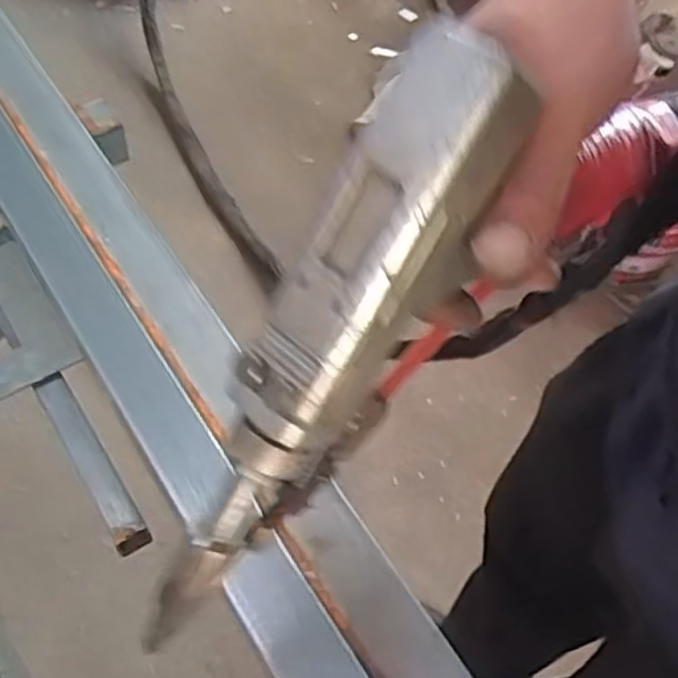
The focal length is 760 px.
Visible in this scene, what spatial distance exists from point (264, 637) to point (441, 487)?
0.98 m

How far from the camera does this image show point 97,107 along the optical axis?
0.67 m

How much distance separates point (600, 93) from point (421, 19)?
218.0 cm

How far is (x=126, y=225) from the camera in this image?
526mm

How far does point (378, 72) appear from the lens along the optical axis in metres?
2.00

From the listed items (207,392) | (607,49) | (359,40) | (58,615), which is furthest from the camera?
(359,40)

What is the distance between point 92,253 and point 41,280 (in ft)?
0.13

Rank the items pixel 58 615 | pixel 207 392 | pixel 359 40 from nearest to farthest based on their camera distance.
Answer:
1. pixel 207 392
2. pixel 58 615
3. pixel 359 40

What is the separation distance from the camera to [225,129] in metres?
1.80

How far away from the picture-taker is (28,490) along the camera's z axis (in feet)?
4.19

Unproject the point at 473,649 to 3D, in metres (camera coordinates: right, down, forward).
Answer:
(0.202, 0.466, 1.151)

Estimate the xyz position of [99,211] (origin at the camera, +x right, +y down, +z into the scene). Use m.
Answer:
(-0.167, -0.090, 0.534)

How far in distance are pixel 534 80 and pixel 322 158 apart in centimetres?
164.7

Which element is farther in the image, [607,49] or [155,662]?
[155,662]

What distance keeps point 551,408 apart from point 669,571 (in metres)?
0.24

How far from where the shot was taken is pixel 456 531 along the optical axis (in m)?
1.35

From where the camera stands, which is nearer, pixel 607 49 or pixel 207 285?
pixel 607 49

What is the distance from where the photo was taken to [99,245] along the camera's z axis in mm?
527

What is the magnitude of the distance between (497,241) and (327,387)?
69 mm

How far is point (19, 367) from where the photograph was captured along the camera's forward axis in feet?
1.62

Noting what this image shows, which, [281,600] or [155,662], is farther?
[155,662]

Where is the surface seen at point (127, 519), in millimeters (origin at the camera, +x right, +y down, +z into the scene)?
(-125, 106, 452)

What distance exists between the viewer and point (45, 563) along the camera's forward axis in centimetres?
125.5
